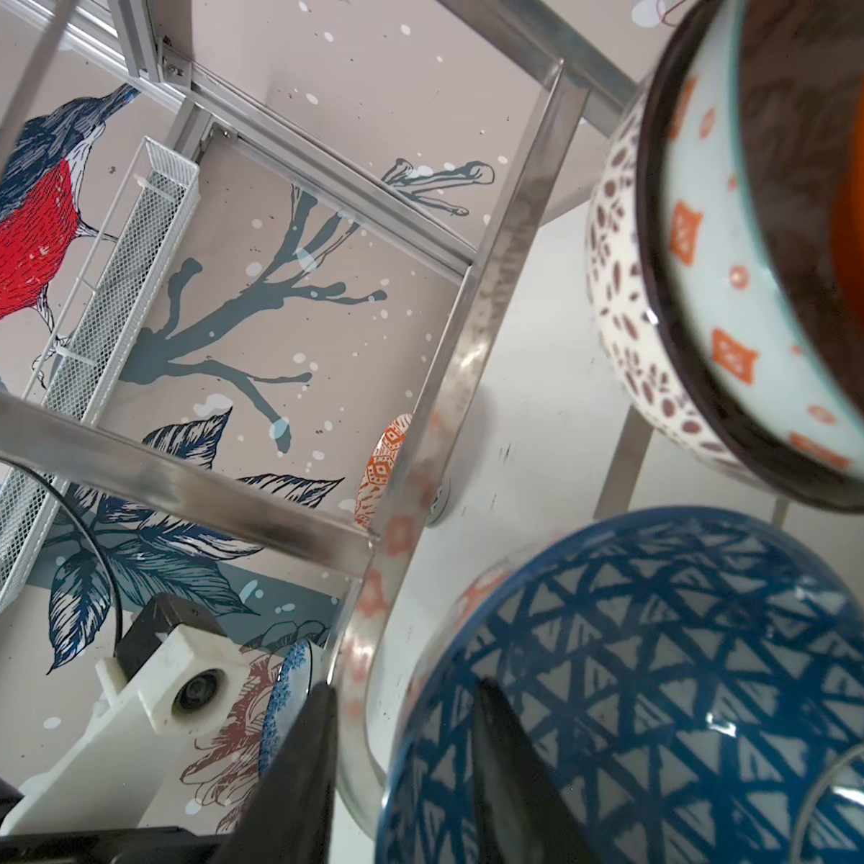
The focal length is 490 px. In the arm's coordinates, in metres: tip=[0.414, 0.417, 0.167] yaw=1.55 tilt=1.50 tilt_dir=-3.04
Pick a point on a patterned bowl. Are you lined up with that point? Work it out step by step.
Patterned bowl: at (676, 646)
Where the gripper would land if lowered straight down: (723, 815)
Error right in the image ≈ 0.017 m, after correcting for the viewing angle (in raw pixels, the point is left of the landing spot)
Error up in the image ≈ 0.029 m
Image right, in the arm's axes = (cos(yaw), sin(yaw)) = (cos(1.55), sin(1.55)) = (0.021, 1.000)
Image up, in the arm's axes = (-sin(yaw), cos(yaw)) = (-1.000, 0.021)
Move = error right × image right + error up × image up = 0.017 × (0.021, 1.000) + 0.029 × (-1.000, 0.021) = (-0.029, 0.018) m
Goal = tip + move = (0.414, 0.417) + (-0.029, 0.018) = (0.385, 0.435) m
Distance to move = √((-0.029)² + 0.018²) = 0.034 m
Lined up (within 0.02 m)? 0.034 ≥ 0.02, so no
